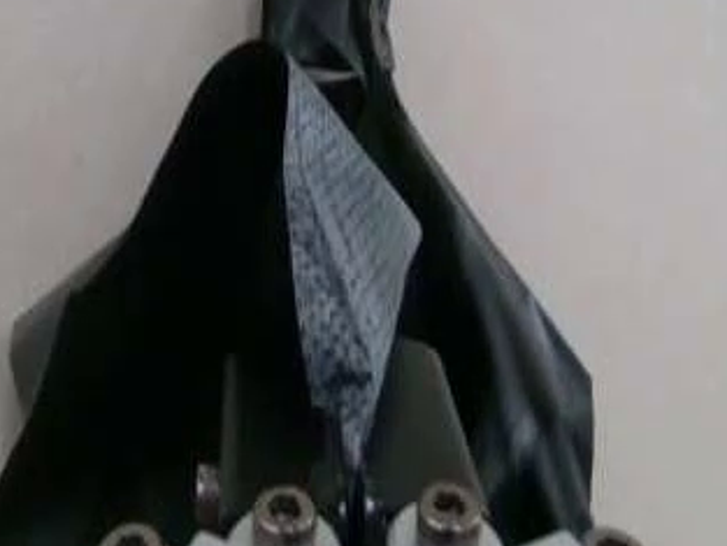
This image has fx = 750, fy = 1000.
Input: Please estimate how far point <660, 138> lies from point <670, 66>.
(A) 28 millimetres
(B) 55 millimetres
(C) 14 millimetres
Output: A
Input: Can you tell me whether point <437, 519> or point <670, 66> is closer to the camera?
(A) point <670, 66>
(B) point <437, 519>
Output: B
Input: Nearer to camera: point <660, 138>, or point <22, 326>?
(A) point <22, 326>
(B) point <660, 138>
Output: A
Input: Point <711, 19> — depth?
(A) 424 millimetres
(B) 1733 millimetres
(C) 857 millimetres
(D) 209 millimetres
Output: A
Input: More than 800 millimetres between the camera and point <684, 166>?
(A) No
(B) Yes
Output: A
